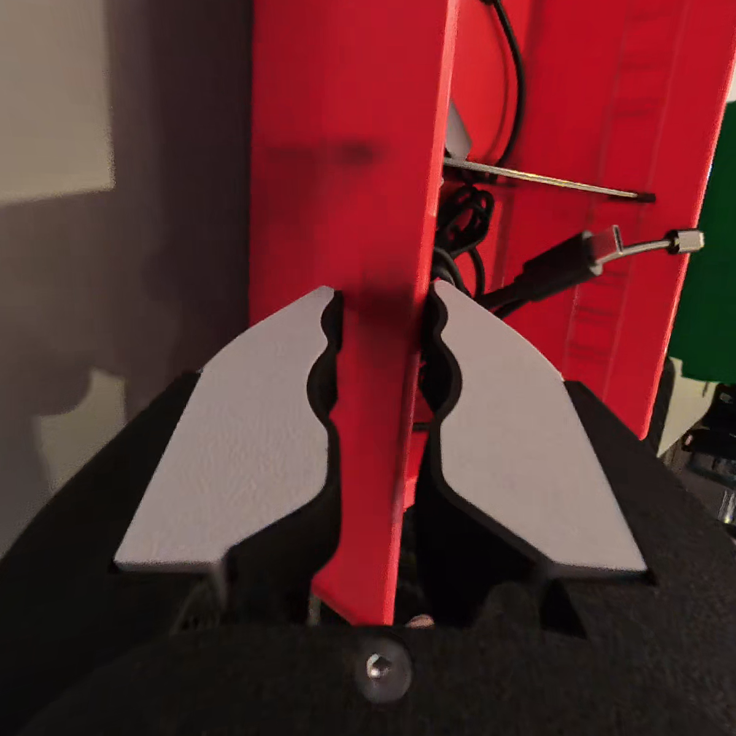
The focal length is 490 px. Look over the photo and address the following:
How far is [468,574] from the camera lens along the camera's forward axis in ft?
0.244

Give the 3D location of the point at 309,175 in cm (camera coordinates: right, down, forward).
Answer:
(-1.7, -5.9, 14.5)

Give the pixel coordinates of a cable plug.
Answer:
[583, 254]

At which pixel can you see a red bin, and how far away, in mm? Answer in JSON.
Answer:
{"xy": [360, 53], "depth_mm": 120}

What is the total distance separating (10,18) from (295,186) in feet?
0.276

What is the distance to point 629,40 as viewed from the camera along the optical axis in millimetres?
238

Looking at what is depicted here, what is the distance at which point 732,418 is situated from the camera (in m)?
4.165

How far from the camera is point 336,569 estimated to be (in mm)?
172

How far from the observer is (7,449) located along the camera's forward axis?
6.41 inches

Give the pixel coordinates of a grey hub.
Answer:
[458,132]

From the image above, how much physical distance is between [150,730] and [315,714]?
15mm

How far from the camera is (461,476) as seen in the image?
76 millimetres

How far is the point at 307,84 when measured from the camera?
13.8 cm

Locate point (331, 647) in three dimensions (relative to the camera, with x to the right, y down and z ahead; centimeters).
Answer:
(-0.3, 2.8, 5.4)

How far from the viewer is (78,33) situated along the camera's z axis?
137 millimetres
